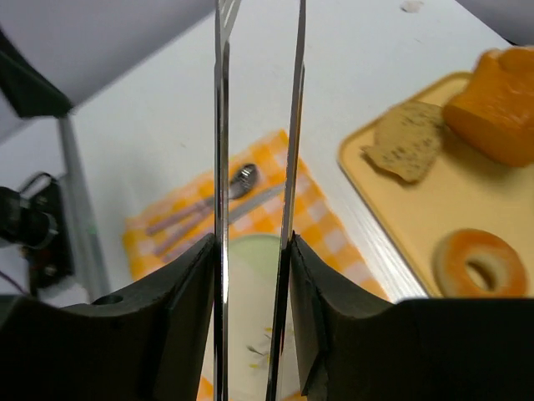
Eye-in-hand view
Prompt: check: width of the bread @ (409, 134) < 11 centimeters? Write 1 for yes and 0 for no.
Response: 1

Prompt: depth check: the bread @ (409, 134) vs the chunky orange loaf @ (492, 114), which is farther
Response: the bread

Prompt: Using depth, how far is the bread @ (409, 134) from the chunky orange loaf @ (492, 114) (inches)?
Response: 4.5 inches

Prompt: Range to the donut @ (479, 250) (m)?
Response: 0.347 meters

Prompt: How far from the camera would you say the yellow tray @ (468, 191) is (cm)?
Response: 40.4 centimeters

